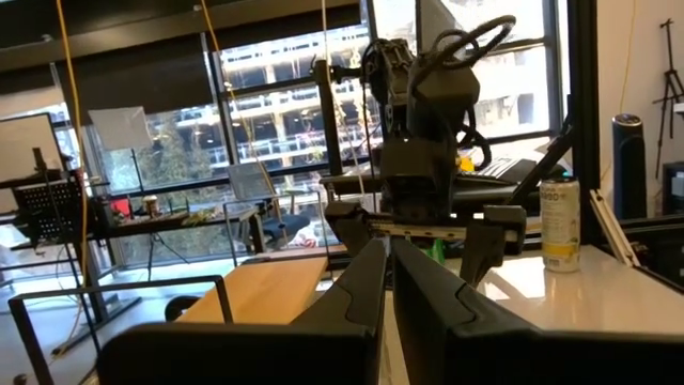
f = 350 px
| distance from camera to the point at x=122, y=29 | 3.03 m |
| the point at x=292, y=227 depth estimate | 3.13 m |
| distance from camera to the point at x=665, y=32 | 2.87 m |
